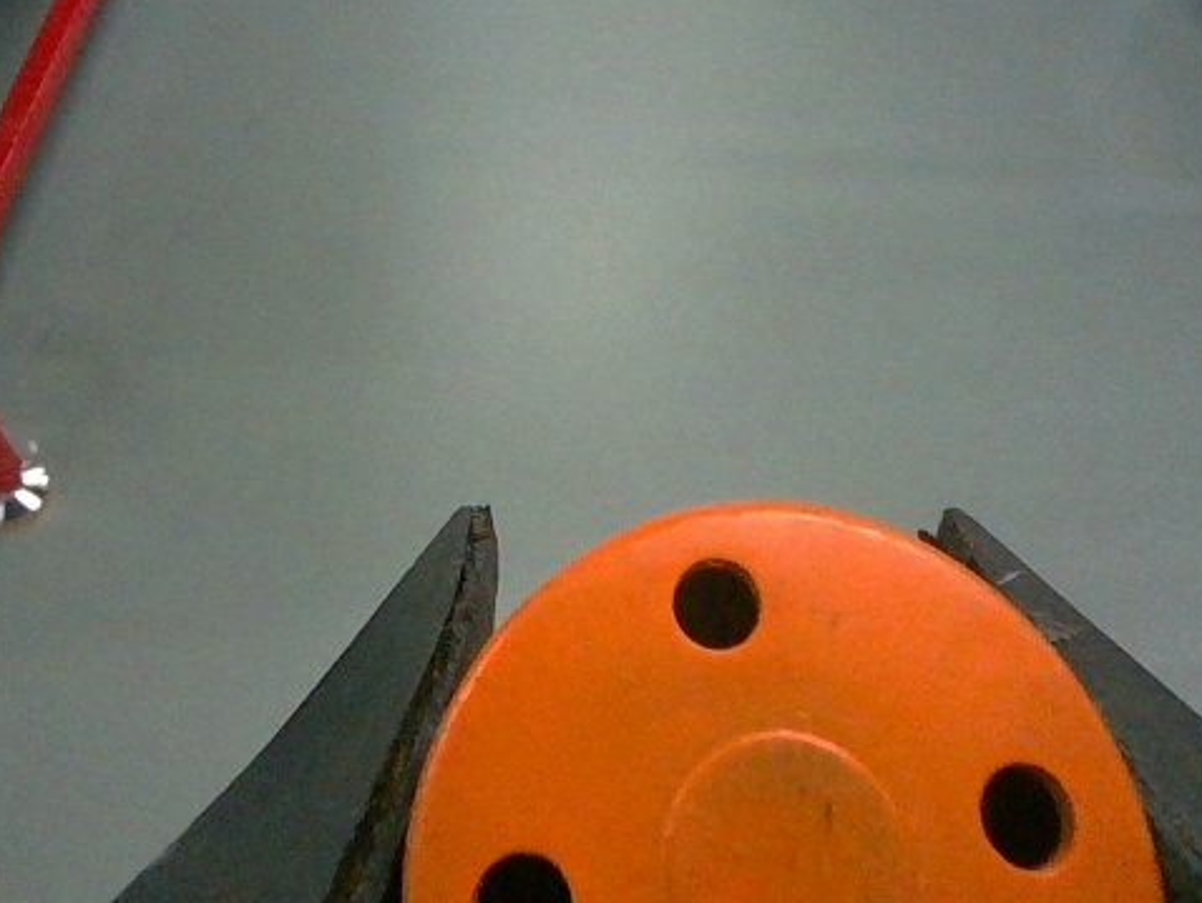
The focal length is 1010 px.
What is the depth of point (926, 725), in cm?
6.3
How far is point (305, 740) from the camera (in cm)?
6.9
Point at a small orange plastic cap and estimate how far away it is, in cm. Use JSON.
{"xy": [768, 700], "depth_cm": 6.4}
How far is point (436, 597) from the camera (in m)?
0.083
